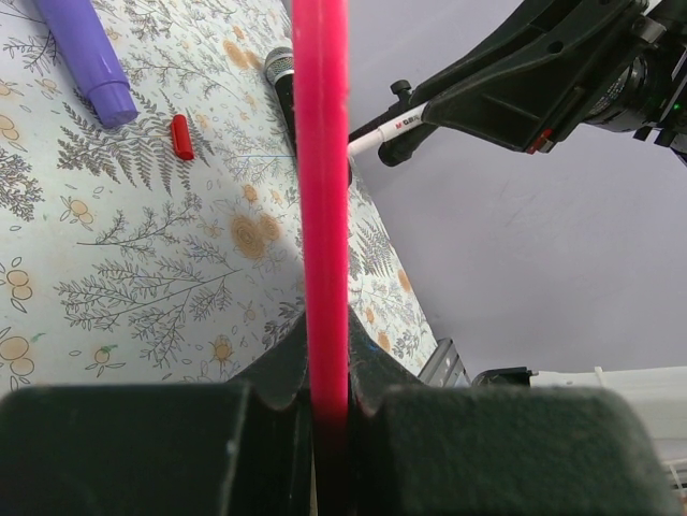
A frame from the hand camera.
Q1. Could you tell me how far apart pixel (46,258) and pixel (192,212) really are? Report lengths in cm.
A1. 12.5 centimetres.

Q2. Looking at this photo, what's the depth of pixel (127,493)? Report lengths in cm.
A2. 3.0 centimetres.

Q3. Who's closer to the camera, pixel (560,371) or pixel (353,367)?
A3. Pixel (353,367).

Q4. Between pixel (192,212) and pixel (46,258), which is at greater depth?
A4. Pixel (192,212).

Q5. Which is nearer in depth, pixel (152,289) or pixel (145,65)?
A5. Pixel (152,289).

Q6. What distance separates pixel (145,65) from pixel (560,371)? Report lengths in cm.
A6. 70.6 centimetres.

